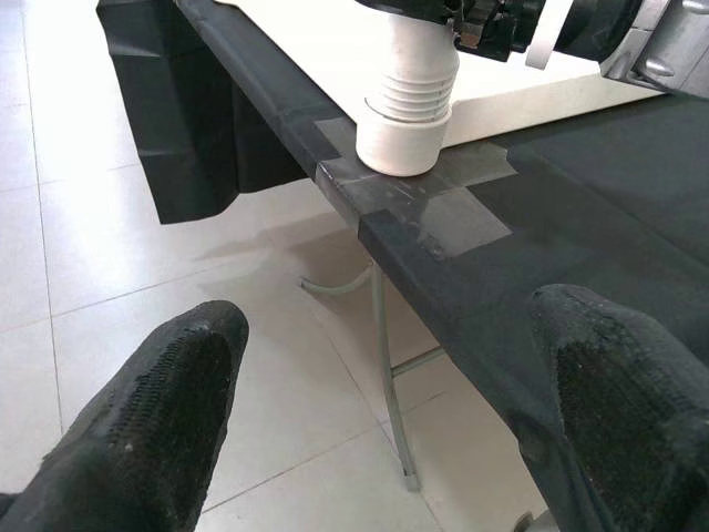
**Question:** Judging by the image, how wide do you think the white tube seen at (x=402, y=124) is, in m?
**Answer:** 0.051

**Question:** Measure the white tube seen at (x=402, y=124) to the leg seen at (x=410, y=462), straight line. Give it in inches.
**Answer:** 28.2

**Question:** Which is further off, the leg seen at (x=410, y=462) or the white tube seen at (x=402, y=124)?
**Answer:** leg

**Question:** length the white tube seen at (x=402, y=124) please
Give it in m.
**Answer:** 0.093

